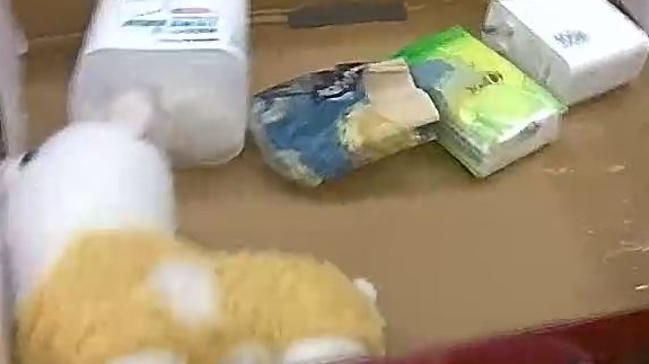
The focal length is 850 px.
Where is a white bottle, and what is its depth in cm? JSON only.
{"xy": [165, 56], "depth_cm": 29.2}
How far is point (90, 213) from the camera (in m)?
0.227
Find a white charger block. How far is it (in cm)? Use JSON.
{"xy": [571, 40], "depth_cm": 34.1}
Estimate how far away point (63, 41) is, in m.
0.350
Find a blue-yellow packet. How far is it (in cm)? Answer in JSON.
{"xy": [334, 118], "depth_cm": 30.6}
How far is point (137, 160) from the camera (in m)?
0.245
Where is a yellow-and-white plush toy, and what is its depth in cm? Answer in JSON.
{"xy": [165, 293], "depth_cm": 21.1}
